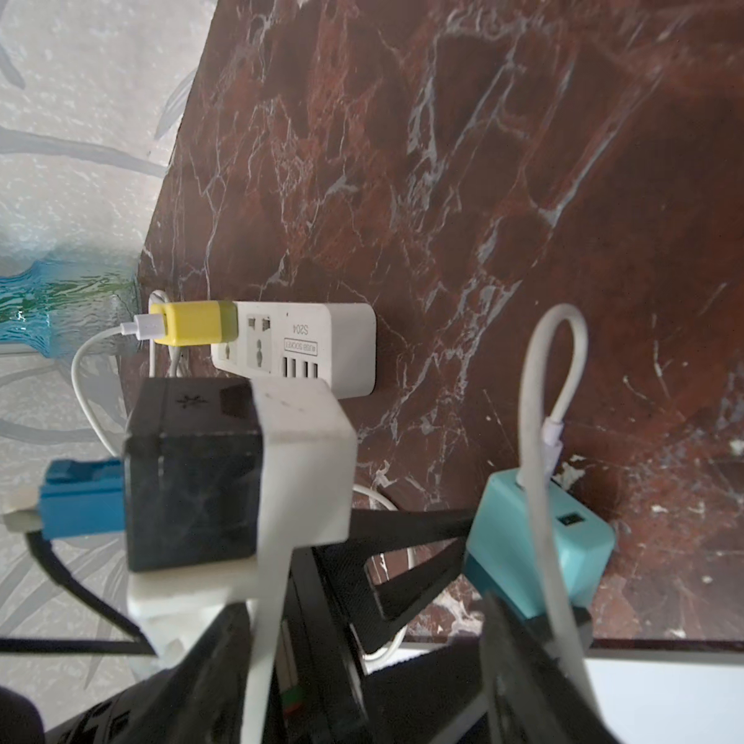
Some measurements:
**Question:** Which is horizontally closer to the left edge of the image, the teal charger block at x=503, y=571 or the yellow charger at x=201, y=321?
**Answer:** The yellow charger.

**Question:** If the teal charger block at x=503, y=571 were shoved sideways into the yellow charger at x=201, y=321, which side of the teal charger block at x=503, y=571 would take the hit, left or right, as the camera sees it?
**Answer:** Left.

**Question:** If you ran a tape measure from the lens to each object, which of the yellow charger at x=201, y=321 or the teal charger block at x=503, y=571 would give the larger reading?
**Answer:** The yellow charger.

